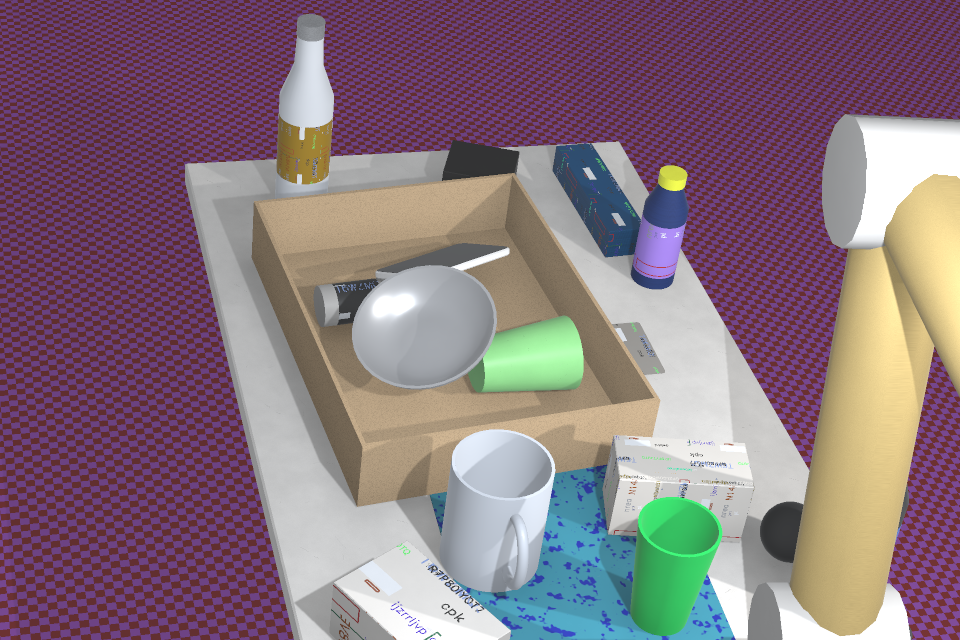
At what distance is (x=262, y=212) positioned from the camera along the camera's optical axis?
1.905 meters

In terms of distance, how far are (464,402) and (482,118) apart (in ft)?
5.508

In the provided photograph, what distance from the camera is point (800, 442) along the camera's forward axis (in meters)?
2.770

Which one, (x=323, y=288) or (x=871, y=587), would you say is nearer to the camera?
(x=871, y=587)

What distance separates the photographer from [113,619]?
2339 millimetres

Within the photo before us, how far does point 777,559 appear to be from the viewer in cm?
167.3

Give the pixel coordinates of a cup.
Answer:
(532, 359)

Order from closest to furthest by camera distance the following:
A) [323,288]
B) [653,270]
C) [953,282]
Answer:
1. [953,282]
2. [323,288]
3. [653,270]

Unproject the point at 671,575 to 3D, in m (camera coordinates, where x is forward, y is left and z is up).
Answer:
(1.533, -0.163, -0.218)

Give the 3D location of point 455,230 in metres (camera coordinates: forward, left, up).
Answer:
(2.035, 0.028, 0.101)

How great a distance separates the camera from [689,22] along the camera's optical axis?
12.528 ft

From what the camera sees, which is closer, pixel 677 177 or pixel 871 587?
pixel 871 587

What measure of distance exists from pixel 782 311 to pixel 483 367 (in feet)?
4.470

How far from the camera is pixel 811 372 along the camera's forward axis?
2.912m

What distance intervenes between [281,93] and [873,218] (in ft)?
2.948

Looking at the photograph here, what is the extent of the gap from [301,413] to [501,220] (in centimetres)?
39.8

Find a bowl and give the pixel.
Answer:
(424, 327)

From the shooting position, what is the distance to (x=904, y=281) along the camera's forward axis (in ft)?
4.042

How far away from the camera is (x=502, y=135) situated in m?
3.380
